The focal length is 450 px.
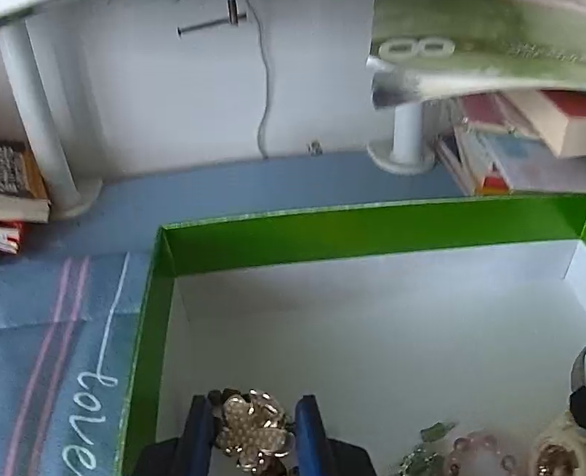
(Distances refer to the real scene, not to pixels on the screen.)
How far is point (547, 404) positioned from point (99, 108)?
46.7 cm

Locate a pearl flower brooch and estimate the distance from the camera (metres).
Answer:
(255, 434), 0.195 metres

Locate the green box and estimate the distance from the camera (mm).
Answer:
(368,230), 243 mm

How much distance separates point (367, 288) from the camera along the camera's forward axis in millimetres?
260

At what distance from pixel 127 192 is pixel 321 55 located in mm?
242

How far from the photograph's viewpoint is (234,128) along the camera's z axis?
1.535 feet

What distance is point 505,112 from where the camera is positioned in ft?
0.90

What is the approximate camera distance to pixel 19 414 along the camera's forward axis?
213mm

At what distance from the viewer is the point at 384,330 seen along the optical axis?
0.817 feet

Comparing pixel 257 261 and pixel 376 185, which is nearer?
pixel 257 261

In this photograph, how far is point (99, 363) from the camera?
0.25m

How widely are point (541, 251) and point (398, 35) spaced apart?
16.2 cm

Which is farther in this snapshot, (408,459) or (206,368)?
(206,368)

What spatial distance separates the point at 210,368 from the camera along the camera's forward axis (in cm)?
23.0

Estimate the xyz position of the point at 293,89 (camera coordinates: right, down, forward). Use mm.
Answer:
(3, -157, 453)

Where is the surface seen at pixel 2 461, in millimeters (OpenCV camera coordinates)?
(-161, 121, 187)

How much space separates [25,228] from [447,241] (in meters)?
0.34

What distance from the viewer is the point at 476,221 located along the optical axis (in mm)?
248
